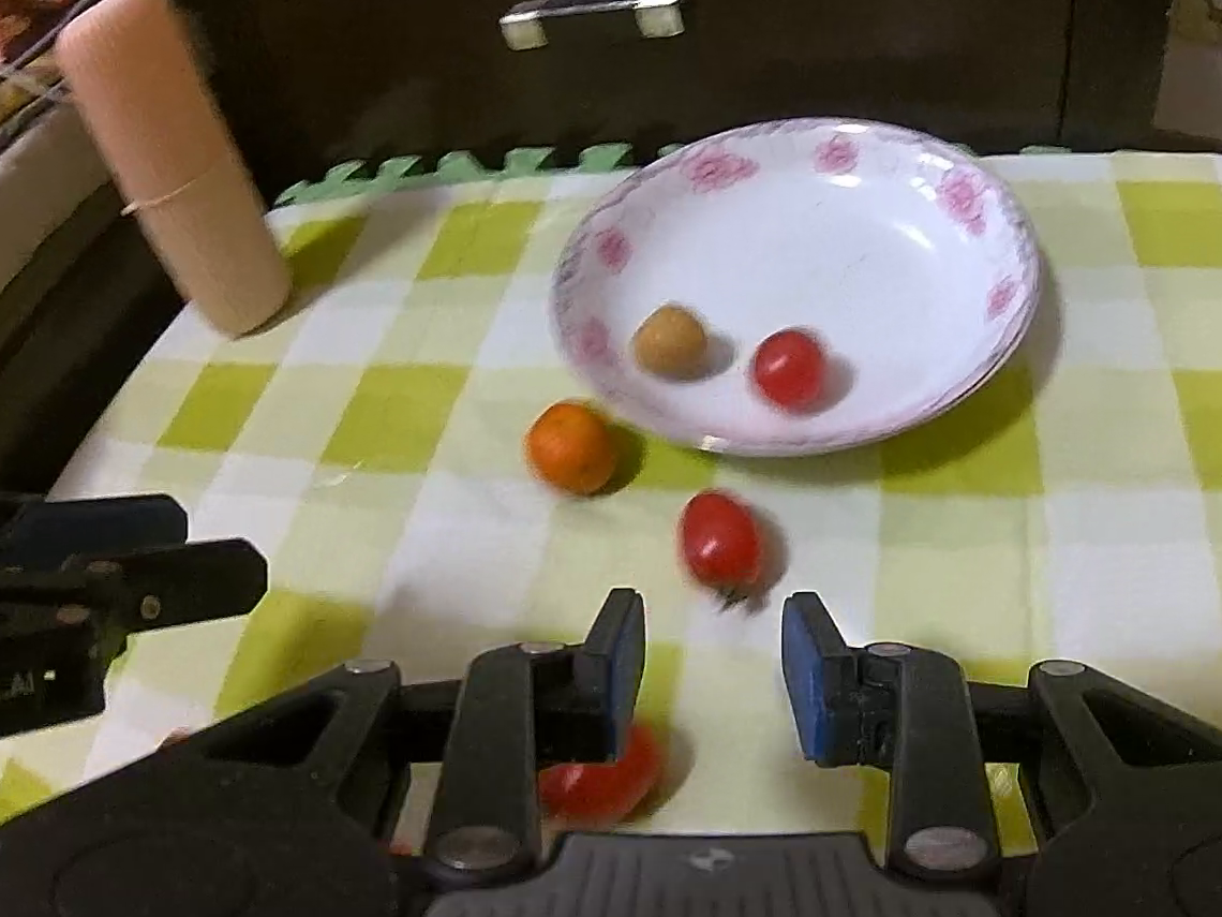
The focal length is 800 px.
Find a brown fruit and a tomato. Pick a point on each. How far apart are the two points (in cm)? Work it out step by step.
Brown fruit: pixel (668, 343), depth ≈ 28.0 cm
Tomato: pixel (720, 535), depth ≈ 23.5 cm
Difference in the image plane ≈ 6.4 cm
Depth difference = 28.0 − 23.5 = 4.5 cm
Distance = √(difference in the image plane² + depth difference²) = √(6.4² + 4.5²) = 7.8 cm
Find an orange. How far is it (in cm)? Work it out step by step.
Location: (572, 445)
Edges: (535, 420), (611, 478)
Span in pixels = √((611 − 535)² + (478 − 420)²) = 96 px
Real span ≈ 3.3 cm
Depth = focal length × real span ÷ span in pixels = 800 × 3.3 ÷ 96 = 27.5 cm
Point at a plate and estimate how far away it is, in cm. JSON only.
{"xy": [918, 239], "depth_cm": 31.8}
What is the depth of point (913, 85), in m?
0.352
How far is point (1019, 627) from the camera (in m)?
0.221
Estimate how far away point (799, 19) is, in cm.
34.0
